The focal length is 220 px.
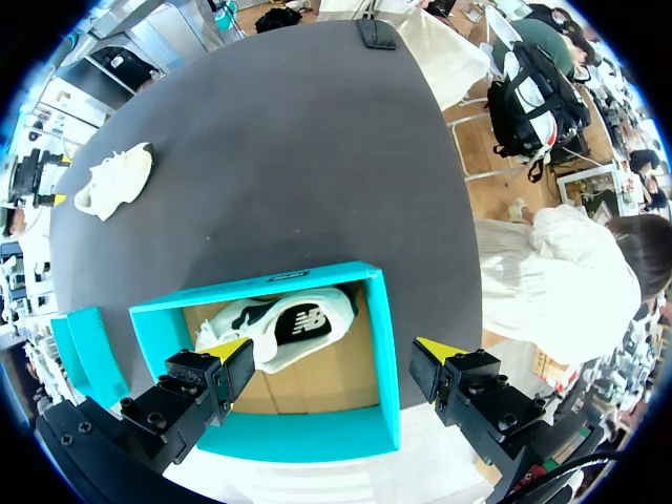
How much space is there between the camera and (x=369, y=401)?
0.367 meters

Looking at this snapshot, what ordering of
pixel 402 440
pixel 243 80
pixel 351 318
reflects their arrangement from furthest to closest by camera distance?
pixel 402 440, pixel 243 80, pixel 351 318

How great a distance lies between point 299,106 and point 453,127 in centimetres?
121.3

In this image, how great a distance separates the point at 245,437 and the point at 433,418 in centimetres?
155.7

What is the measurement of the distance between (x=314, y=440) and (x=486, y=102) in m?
1.889

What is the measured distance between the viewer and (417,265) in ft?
1.203

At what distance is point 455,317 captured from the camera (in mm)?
372

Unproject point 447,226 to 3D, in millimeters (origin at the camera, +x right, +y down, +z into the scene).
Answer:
(207, -56, 365)

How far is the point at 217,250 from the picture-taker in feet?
1.189

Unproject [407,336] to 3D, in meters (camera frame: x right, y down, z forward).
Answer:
(0.135, 0.145, 0.372)

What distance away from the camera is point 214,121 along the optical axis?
0.352 metres

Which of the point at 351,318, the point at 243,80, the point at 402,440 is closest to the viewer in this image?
the point at 351,318

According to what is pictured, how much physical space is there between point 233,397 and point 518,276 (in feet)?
2.209

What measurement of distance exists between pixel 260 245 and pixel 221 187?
0.137 m

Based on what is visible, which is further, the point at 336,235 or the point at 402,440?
the point at 402,440

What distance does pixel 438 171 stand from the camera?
0.361 meters

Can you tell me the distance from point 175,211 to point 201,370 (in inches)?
16.71

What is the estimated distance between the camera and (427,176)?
36.1cm

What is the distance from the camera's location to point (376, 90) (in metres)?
0.352

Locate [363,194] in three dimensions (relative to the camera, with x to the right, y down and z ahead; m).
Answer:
(0.050, -0.105, 0.361)

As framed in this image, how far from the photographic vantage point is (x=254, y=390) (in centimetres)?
36.7

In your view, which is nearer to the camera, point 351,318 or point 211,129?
point 351,318

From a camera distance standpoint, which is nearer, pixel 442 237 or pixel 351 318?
pixel 351 318
